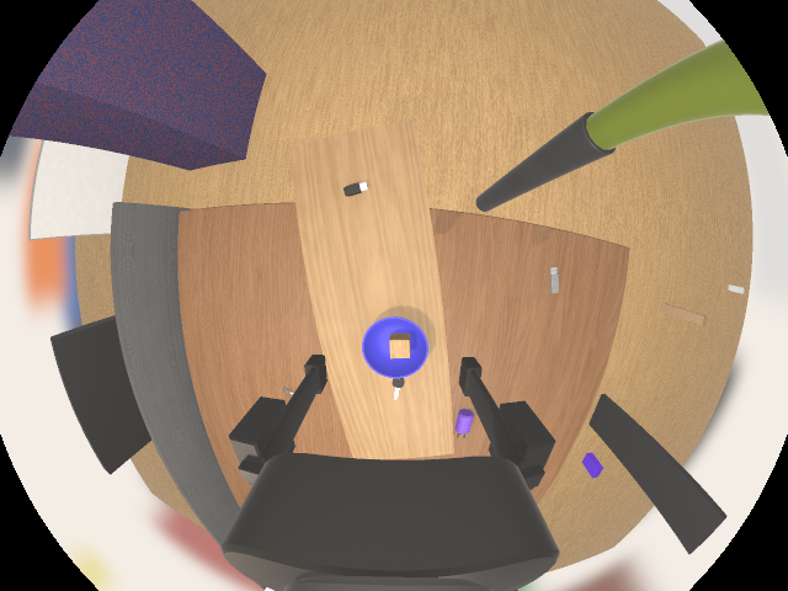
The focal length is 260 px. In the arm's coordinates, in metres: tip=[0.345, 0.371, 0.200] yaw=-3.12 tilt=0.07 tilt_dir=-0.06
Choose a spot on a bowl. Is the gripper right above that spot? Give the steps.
Bowl: at (381, 350)
Spot straight below the gripper: (404, 303)
Gap right in the picture ~ -0.037 m
Gap up in the picture ~ -0.079 m
Picture right, in the arm's axes = (cos(yaw), sin(yaw)) = (cos(-3.12), sin(-3.12)) = (-1.000, -0.022)
Picture up, in the arm's axes = (-sin(yaw), cos(yaw)) = (0.022, -1.000)
Move = gap right * picture right + gap up * picture up = -0.037 * (-1.000, -0.022) + (-0.079) * (0.022, -1.000) = (0.035, 0.080) m
Goal = tip + move = (0.345, 0.371) + (0.035, 0.080) = (0.380, 0.451) m
Length of the move = sqrt(0.035**2 + 0.080**2) = 0.087 m
Lined up (within 0.02 m)? 0.087 >= 0.02, so no
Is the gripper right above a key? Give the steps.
Key: at (398, 385)
Spot straight below the gripper: (404, 303)
Gap right in the picture ~ -0.007 m
Gap up in the picture ~ -0.146 m
Picture right, in the arm's axes = (cos(yaw), sin(yaw)) = (cos(-3.12), sin(-3.12)) = (-1.000, -0.022)
Picture up, in the arm's axes = (-sin(yaw), cos(yaw)) = (0.022, -1.000)
Move = gap right * picture right + gap up * picture up = -0.007 * (-1.000, -0.022) + (-0.146) * (0.022, -1.000) = (0.004, 0.146) m
Goal = tip + move = (0.345, 0.371) + (0.004, 0.146) = (0.349, 0.517) m
Length of the move = sqrt(0.004**2 + 0.146**2) = 0.146 m
Lined up (within 0.02 m)? 0.146 >= 0.02, so no
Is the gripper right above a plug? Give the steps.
Plug: at (355, 188)
Spot straight below the gripper: (404, 303)
Gap right in the picture ~ -0.079 m
Gap up in the picture ~ 0.177 m
Picture right, in the arm's axes = (cos(yaw), sin(yaw)) = (cos(-3.12), sin(-3.12)) = (-1.000, -0.022)
Picture up, in the arm's axes = (-sin(yaw), cos(yaw)) = (0.022, -1.000)
Move = gap right * picture right + gap up * picture up = -0.079 * (-1.000, -0.022) + 0.177 * (0.022, -1.000) = (0.083, -0.175) m
Goal = tip + move = (0.345, 0.371) + (0.083, -0.175) = (0.428, 0.196) m
Length of the move = sqrt(0.083**2 + (-0.175)**2) = 0.194 m
Lined up (within 0.02 m)? 0.194 >= 0.02, so no
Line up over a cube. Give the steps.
Cube: at (399, 345)
Spot straight below the gripper: (404, 303)
Gap right in the picture ~ -0.005 m
Gap up in the picture ~ -0.057 m
Picture right, in the arm's axes = (cos(yaw), sin(yaw)) = (cos(-3.12), sin(-3.12)) = (-1.000, -0.022)
Picture up, in the arm's axes = (-sin(yaw), cos(yaw)) = (0.022, -1.000)
Move = gap right * picture right + gap up * picture up = -0.005 * (-1.000, -0.022) + (-0.057) * (0.022, -1.000) = (0.004, 0.057) m
Goal = tip + move = (0.345, 0.371) + (0.004, 0.057) = (0.349, 0.428) m
Length of the move = sqrt(0.004**2 + 0.057**2) = 0.057 m
Lined up to begin with (within 0.02 m)? 0.057 >= 0.02, so no
